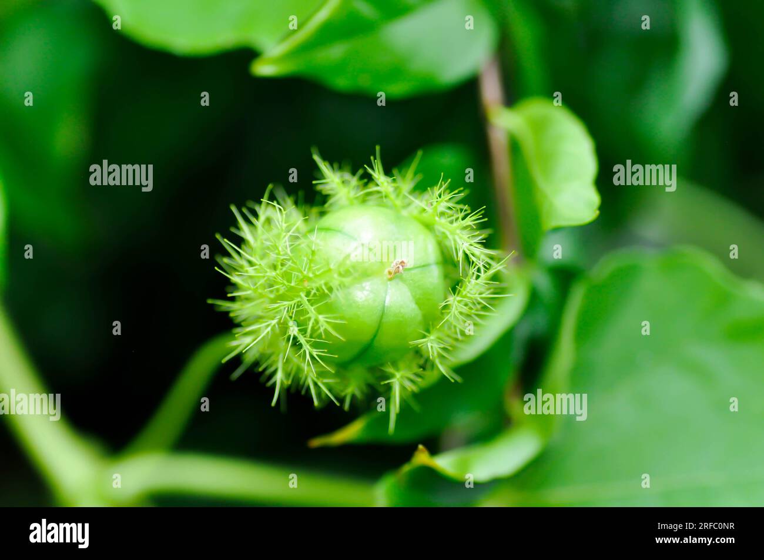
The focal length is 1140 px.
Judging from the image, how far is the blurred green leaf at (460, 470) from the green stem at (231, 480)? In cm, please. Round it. Somewhere around 4 cm.
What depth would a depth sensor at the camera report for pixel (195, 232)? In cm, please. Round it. Roughly 17 cm from the viewpoint.
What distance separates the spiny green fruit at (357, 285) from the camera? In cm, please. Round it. Approximately 12 cm.
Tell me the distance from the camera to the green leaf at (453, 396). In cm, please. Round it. Approximately 15 cm.
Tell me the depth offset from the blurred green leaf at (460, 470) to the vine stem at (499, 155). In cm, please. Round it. by 2 cm
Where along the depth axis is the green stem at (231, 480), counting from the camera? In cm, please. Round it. Maybe 16 cm.
